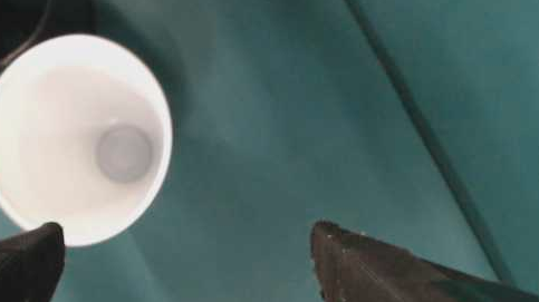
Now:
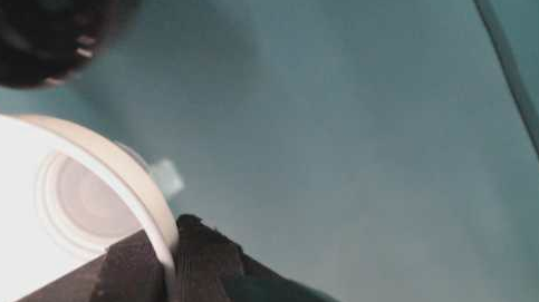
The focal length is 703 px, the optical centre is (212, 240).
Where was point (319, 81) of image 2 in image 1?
[239, 100]
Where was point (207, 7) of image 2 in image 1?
[138, 39]
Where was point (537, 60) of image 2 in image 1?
[433, 73]
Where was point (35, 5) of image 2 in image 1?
out of view
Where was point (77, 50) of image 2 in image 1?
hidden
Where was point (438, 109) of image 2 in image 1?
[349, 121]
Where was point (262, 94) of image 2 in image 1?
[188, 113]
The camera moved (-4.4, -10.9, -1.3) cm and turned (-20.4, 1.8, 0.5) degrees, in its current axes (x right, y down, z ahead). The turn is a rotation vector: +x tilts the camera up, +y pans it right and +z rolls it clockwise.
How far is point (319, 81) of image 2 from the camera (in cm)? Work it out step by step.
Same point in image 1: (239, 100)
Lens distortion: small
Without the rotation = (239, 100) rotated by (20.4, -1.8, -0.5) degrees = (216, -194)
Parallax in y = -194 - 81 = -275 px
Pixels from centre = -194 - 240 = -434 px
Depth = (focal length * move down - pixels from centre * move ahead) / parallax = (703 * (-10.9) - (-434) * (-1.3)) / (-275) = (-7662.7 - 564.2) / (-275) = -8226.9 / (-275) = 29.9 cm
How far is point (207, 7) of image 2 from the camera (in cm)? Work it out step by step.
Same point in image 1: (138, 39)
Lens distortion: small
Without the rotation = (138, 39) rotated by (20.4, -1.8, -0.5) degrees = (95, -278)
Parallax in y = -278 - 7 = -285 px
Pixels from centre = -278 - 240 = -518 px
Depth = (focal length * move down - pixels from centre * move ahead) / parallax = (703 * (-10.9) - (-518) * (-1.3)) / (-285) = (-7662.7 - 673.4) / (-285) = -8336.1 / (-285) = 29.2 cm
